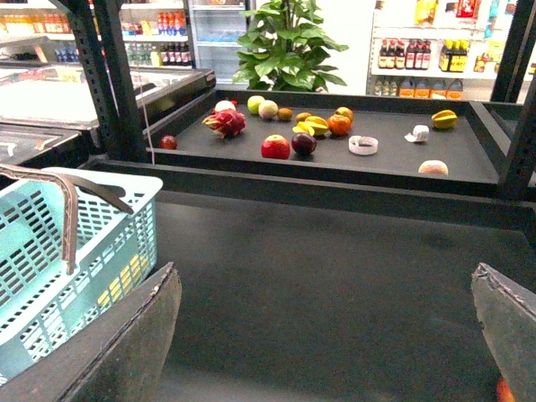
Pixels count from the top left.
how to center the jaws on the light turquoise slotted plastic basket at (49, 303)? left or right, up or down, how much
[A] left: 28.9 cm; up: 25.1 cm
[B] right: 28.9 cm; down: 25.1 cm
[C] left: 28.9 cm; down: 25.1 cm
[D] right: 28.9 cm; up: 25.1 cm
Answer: [C] left: 28.9 cm; down: 25.1 cm
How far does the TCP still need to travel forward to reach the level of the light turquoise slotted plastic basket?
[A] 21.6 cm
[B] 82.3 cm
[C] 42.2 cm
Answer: [A] 21.6 cm
